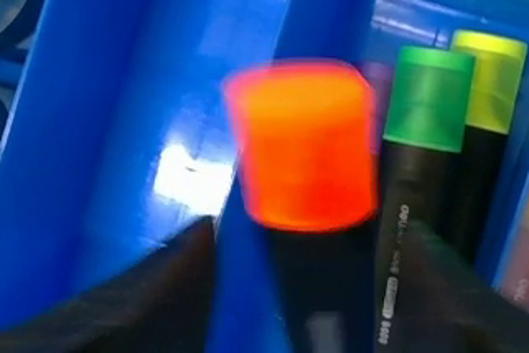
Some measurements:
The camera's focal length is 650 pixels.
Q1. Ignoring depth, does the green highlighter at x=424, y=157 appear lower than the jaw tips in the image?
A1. no

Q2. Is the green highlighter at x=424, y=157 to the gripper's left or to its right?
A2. right

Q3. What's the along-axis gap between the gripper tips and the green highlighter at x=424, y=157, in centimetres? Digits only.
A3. 5.3

